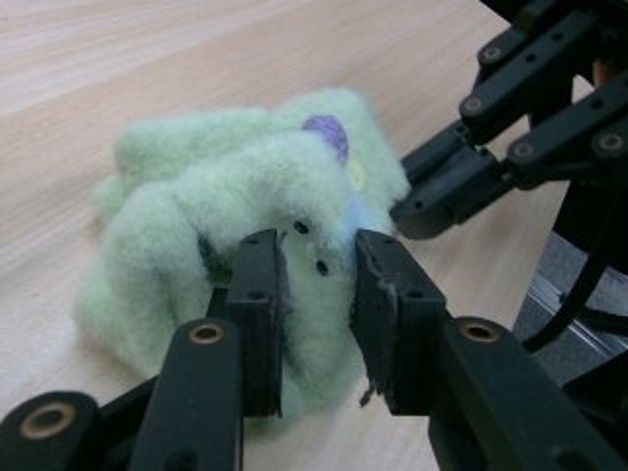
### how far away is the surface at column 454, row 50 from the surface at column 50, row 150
271 mm.

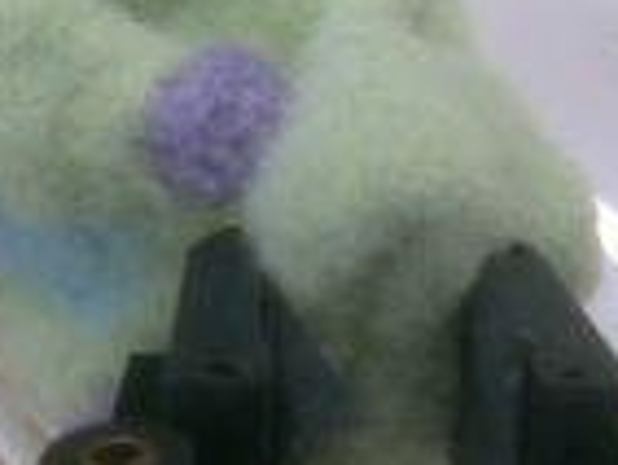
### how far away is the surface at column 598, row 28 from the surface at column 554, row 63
12 mm.

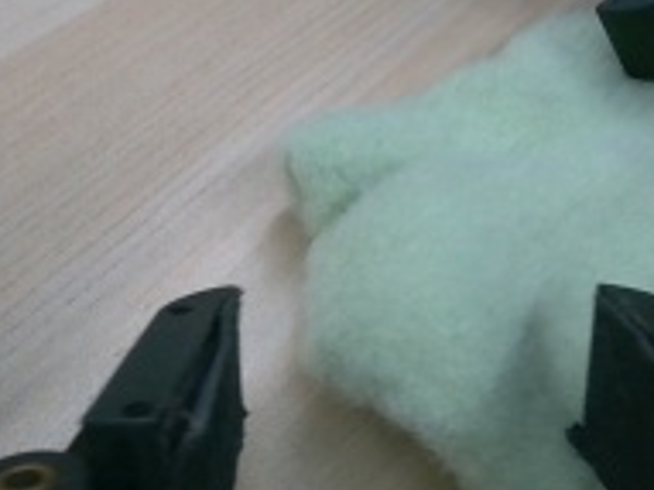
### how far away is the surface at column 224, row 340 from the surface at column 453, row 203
34 mm.

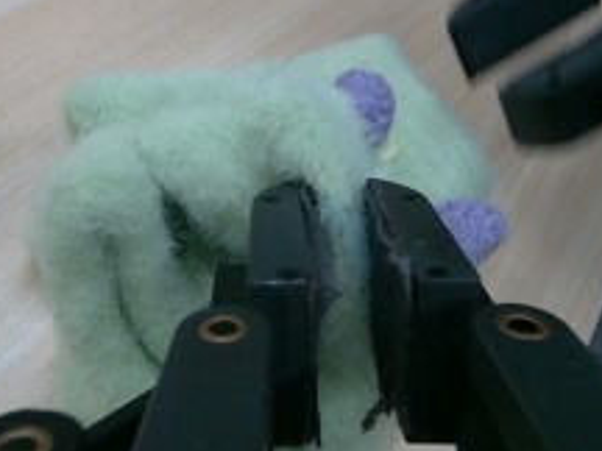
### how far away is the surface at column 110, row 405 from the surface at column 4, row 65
102 mm.

